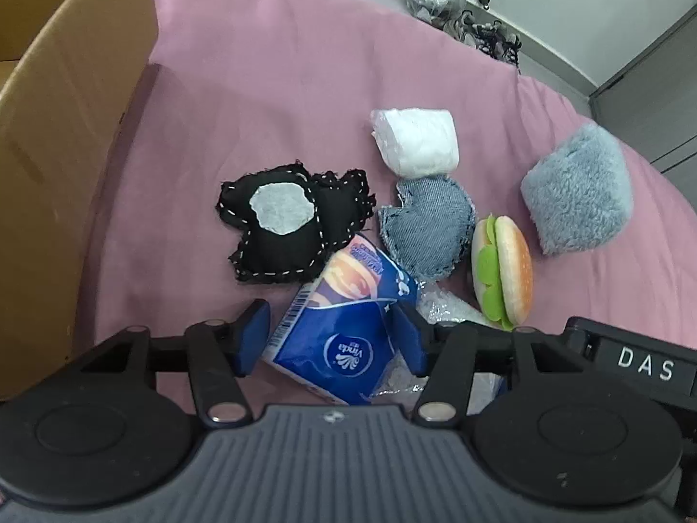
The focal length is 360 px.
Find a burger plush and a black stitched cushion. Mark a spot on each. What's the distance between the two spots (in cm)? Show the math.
Burger plush: at (505, 272), depth ≈ 15.7 cm
Black stitched cushion: at (283, 228), depth ≈ 14.7 cm
Gap across the image ≈ 10.5 cm
Depth gap = 15.7 − 14.7 = 1.0 cm
Total distance = √(gap across the image² + depth gap²) = √(10.5² + 1.0²) = 10.5 cm
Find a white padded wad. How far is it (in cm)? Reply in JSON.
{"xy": [416, 142], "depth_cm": 18.1}
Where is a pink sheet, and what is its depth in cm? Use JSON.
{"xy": [249, 59], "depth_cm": 19.6}
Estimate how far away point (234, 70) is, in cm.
19.2
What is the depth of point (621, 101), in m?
0.99
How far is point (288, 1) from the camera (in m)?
0.22
